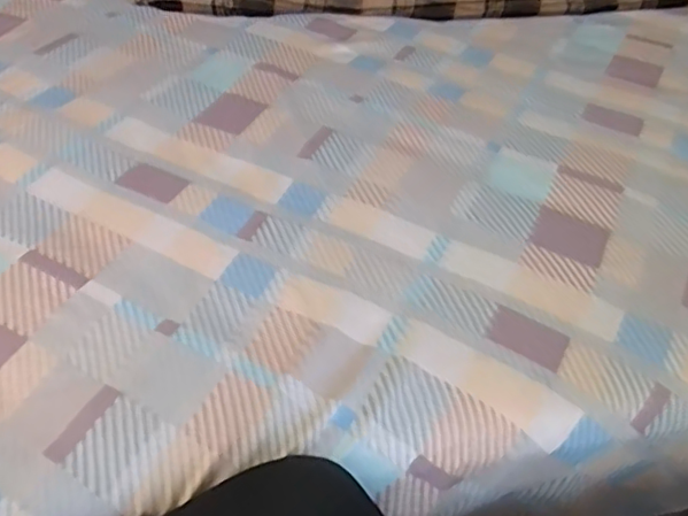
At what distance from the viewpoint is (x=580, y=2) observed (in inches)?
43.03

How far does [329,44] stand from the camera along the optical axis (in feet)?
3.224

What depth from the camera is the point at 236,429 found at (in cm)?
52.8

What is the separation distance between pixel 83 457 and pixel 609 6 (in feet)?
3.396

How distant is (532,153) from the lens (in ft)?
2.681

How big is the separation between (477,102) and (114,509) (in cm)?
67.1

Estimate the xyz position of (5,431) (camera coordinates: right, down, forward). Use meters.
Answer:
(-0.265, 0.136, 0.508)

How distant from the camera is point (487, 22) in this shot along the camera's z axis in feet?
3.413

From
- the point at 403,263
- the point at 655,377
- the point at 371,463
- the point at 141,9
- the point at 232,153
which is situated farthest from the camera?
the point at 141,9

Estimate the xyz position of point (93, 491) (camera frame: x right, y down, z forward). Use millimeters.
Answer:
(-189, 175, 489)

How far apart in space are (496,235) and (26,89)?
1.988 feet

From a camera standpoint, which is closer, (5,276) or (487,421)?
(487,421)

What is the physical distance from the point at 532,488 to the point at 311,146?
0.444 metres

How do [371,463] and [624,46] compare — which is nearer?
[371,463]

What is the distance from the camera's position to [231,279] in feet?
2.088

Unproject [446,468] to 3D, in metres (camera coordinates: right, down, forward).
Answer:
(0.085, 0.176, 0.554)

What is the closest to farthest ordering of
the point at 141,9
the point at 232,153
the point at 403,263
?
the point at 403,263, the point at 232,153, the point at 141,9

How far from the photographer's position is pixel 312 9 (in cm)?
103.3

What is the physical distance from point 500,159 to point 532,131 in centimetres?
7.4

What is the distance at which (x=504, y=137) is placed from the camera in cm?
83.9

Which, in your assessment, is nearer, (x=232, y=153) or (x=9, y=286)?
(x=9, y=286)

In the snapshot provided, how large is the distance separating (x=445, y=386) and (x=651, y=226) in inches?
12.92

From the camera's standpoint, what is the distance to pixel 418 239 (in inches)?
27.40
